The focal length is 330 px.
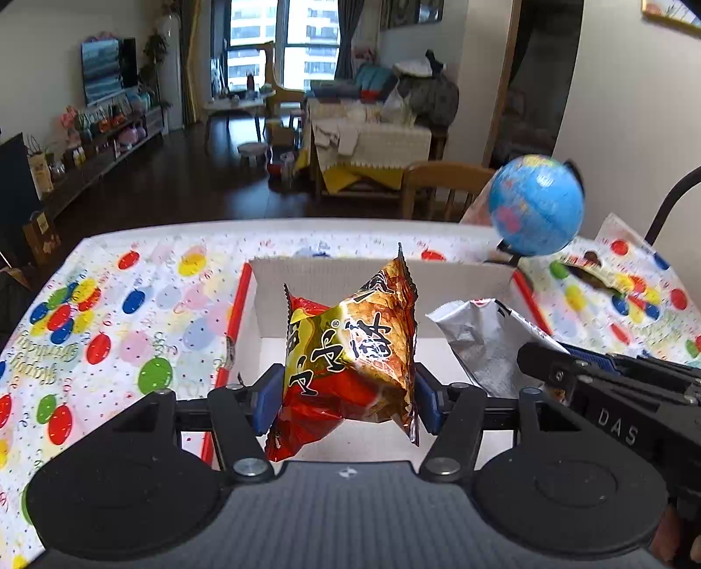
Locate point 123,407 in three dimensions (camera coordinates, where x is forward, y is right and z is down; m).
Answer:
(0.274, -0.237, 0.124)

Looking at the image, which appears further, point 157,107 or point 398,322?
point 157,107

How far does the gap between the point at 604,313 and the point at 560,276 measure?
10.8 centimetres

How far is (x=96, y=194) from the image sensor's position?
2.21 metres

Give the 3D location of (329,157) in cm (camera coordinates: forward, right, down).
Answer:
(184.6, -10.1, -79.7)

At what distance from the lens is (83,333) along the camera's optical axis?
13.23 inches

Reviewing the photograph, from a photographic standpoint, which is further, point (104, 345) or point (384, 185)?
point (384, 185)

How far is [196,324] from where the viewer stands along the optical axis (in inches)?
14.62

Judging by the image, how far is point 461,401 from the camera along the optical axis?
0.09 metres

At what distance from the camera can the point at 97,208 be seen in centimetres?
203.1

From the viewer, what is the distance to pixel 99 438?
5.6cm

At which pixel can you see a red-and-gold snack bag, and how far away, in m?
(350,355), 0.125 m

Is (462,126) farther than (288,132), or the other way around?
(288,132)

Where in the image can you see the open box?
[332,272]

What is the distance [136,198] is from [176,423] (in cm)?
275.1

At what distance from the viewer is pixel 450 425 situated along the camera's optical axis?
0.250 feet

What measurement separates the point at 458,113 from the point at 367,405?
2152 millimetres

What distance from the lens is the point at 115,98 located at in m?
2.51

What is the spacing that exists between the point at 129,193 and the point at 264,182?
47.02 inches
